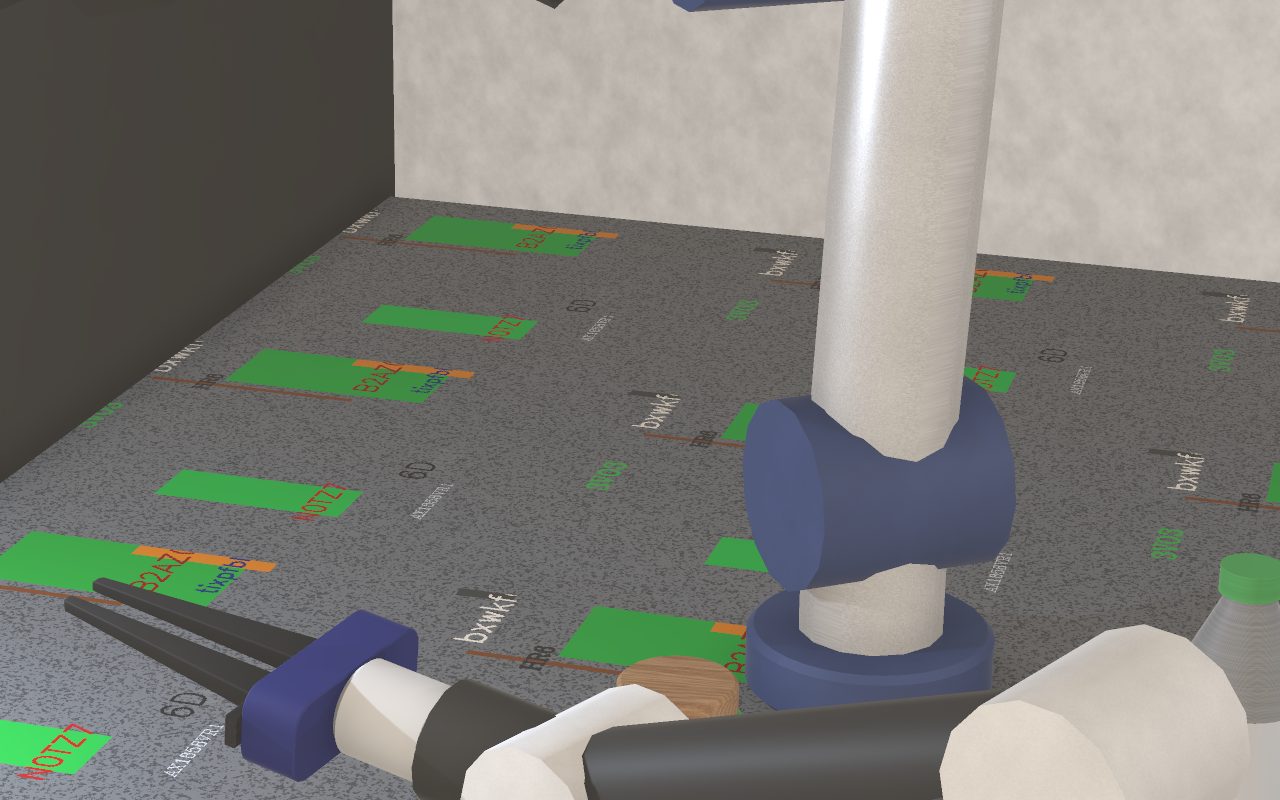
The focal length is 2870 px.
Input: Compute the depth of point (750, 635) in camera coordinates. I need it in metres. Number only.
Output: 1.58
Input: Given point (665, 424) and point (338, 709), return the one closer to the camera.
Output: point (338, 709)
Input: Give me the range from the camera to point (264, 686). I need it in metres. Number only.
Output: 1.22
